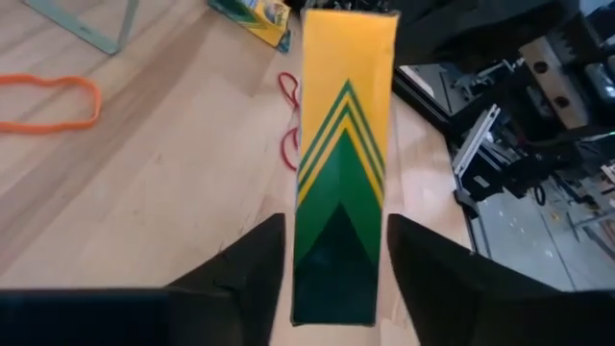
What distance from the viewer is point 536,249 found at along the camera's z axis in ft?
10.264

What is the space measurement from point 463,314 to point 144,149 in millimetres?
227

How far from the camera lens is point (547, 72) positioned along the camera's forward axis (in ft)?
0.503

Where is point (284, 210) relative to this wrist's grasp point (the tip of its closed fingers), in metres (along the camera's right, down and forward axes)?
(-0.032, 0.012, 0.166)

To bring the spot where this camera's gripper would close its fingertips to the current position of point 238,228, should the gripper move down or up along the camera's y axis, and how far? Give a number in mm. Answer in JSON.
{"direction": "down", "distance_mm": 21}

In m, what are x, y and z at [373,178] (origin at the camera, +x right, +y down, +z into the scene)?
(0.018, 0.001, 0.090)

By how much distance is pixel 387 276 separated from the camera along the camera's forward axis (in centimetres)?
31.3

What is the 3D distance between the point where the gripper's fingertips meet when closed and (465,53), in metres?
0.118

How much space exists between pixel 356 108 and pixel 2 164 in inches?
7.86

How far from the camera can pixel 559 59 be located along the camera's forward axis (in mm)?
151

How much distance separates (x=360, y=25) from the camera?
8.6 cm

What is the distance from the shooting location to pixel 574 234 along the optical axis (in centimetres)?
427.6

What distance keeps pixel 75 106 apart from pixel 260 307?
216 millimetres

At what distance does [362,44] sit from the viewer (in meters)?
0.087

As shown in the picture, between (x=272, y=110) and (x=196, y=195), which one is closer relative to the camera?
(x=196, y=195)

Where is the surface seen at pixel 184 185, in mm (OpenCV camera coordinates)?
(-92, 7, 229)

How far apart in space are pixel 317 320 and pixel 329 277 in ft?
0.047

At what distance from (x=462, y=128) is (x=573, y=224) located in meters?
5.365

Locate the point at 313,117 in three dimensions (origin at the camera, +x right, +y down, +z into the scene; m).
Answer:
(0.001, -0.016, 0.088)

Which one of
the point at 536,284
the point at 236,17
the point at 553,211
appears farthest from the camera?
the point at 553,211

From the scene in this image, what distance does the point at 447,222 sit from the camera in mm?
456

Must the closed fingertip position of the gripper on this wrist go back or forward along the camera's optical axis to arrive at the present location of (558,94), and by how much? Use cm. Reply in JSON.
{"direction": "forward", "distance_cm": 4.7}

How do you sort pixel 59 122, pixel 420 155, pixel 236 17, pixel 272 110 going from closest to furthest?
pixel 59 122 → pixel 272 110 → pixel 236 17 → pixel 420 155

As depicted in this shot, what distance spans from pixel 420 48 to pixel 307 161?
90mm

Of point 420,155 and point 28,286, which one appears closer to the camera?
point 28,286

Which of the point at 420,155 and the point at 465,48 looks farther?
the point at 420,155

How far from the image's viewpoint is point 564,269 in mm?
3318
